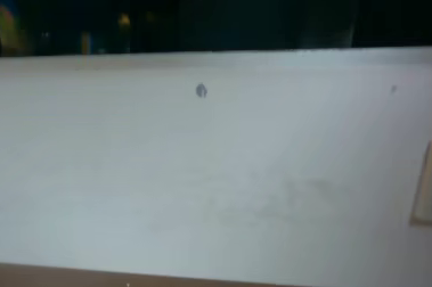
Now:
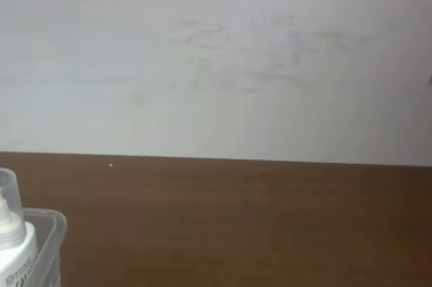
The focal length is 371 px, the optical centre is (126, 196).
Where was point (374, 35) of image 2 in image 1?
[354, 185]
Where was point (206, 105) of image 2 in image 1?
[213, 234]
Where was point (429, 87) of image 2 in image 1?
[407, 228]
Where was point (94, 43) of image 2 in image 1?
[116, 181]
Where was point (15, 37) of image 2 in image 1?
[50, 172]
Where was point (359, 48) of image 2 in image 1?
[343, 194]
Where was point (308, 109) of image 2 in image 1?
[303, 242]
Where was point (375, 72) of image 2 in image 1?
[359, 214]
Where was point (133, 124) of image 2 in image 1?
[148, 248]
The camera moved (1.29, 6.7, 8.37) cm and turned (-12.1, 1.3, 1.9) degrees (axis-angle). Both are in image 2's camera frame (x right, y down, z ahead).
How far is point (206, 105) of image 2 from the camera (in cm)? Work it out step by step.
Match in image 1: (213, 234)
Lens distortion: small
Corrected for the turn = (213, 234) rotated by (12.1, -1.3, -1.9) degrees = (204, 153)
Disparity in y = 153 - 105 = 48 px
Pixels from centre = 153 - 196 = -43 px
Depth = (focal length * move down - pixels from centre * move ahead) / disparity = (371 * 6.7 - (-43) * 8.37) / 48 = (2485.7 - (-359.91)) / 48 = 2845.61 / 48 = 59.3 cm
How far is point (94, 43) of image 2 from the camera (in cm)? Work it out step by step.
Match in image 1: (116, 181)
Lens distortion: small
Corrected for the turn = (116, 181) rotated by (12.1, -1.3, -1.9) degrees = (105, 101)
Disparity in y = 101 - 43 = 58 px
Pixels from centre = 101 - 196 = -95 px
Depth = (focal length * move down - pixels from centre * move ahead) / disparity = (371 * 6.7 - (-95) * 8.37) / 58 = (2485.7 - (-795.15)) / 58 = 3280.85 / 58 = 56.6 cm
